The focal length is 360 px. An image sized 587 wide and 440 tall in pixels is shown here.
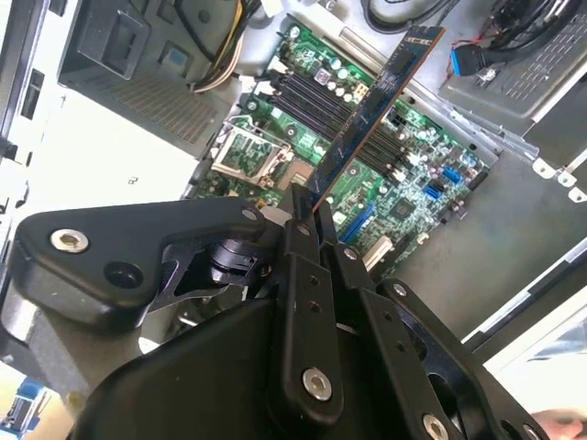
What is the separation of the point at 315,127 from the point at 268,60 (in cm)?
7.3

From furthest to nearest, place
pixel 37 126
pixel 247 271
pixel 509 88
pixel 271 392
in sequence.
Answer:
pixel 509 88 > pixel 37 126 > pixel 247 271 > pixel 271 392

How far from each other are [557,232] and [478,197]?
9.9 centimetres

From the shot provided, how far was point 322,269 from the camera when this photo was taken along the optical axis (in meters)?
0.100

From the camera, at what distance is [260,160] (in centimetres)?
35.8

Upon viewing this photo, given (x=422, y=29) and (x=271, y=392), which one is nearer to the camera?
(x=271, y=392)

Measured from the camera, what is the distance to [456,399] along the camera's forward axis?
0.089 meters

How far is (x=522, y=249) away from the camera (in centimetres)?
29.6

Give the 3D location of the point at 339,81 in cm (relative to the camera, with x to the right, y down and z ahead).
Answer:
(4.2, -12.3, 32.3)

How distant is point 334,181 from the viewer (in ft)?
0.473

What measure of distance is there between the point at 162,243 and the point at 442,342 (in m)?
0.077

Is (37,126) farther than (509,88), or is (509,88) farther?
(509,88)

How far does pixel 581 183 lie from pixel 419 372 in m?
0.217

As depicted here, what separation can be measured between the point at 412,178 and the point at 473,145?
0.070 m

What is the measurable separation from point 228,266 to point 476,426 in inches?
2.91

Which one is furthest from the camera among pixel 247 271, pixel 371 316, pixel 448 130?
pixel 448 130

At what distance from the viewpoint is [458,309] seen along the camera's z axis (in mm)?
325

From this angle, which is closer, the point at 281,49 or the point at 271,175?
the point at 281,49

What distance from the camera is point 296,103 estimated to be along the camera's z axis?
32.7 centimetres

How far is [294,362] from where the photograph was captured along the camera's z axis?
6.5 cm

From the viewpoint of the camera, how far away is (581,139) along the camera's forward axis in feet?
0.706

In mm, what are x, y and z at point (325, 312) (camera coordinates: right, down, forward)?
(7, 21, 82)

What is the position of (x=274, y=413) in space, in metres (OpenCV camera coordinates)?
(-0.003, 0.033, 0.061)
